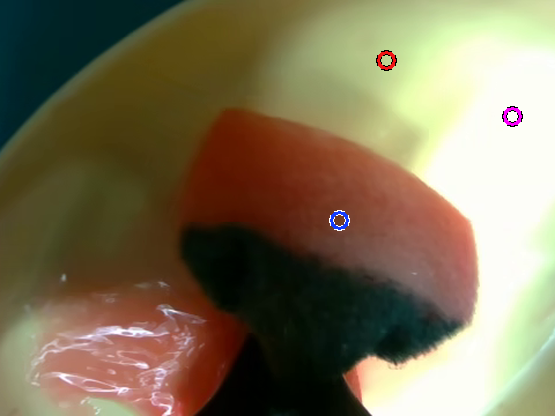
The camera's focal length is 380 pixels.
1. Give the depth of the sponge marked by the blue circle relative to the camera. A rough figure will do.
Roughly 75 millimetres.
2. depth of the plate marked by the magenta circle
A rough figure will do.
Roughly 85 millimetres.
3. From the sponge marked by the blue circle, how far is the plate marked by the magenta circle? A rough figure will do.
Roughly 49 millimetres.
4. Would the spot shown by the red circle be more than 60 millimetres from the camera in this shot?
Yes.
